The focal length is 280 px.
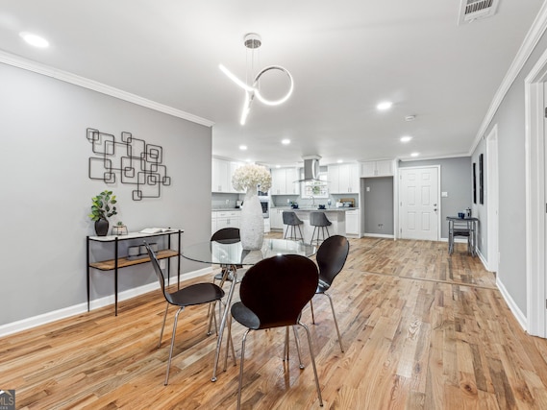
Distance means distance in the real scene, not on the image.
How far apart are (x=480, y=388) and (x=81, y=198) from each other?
349cm

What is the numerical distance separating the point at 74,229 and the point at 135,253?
2.08 ft

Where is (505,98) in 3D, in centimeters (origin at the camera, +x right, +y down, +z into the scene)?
(249, -115, 317)

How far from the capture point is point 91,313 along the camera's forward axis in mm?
2764

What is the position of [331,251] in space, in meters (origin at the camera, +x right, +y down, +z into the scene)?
(0.46, 0.37, 2.32)

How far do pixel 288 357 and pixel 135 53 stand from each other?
2.66 metres

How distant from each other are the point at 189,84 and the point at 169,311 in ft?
7.66

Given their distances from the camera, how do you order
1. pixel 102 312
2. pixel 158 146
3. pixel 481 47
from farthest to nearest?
pixel 158 146
pixel 102 312
pixel 481 47

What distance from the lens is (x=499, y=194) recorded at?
136 inches

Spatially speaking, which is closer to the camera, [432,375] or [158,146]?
[432,375]

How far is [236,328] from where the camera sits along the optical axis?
2472 mm

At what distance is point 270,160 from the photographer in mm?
8394

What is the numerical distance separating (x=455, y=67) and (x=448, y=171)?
215 inches

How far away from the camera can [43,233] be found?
2492mm

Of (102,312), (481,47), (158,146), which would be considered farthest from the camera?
(158,146)

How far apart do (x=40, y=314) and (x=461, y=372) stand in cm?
338

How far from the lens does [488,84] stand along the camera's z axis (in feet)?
10.1

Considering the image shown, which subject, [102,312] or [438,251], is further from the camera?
[438,251]

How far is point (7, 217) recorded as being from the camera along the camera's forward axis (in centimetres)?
228

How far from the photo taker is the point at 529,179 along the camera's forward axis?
7.66 feet

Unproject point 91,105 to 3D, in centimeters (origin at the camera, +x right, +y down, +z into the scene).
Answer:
(-188, -103, 284)

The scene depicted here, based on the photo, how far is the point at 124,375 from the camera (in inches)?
70.0

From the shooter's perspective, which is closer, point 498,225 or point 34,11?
point 34,11
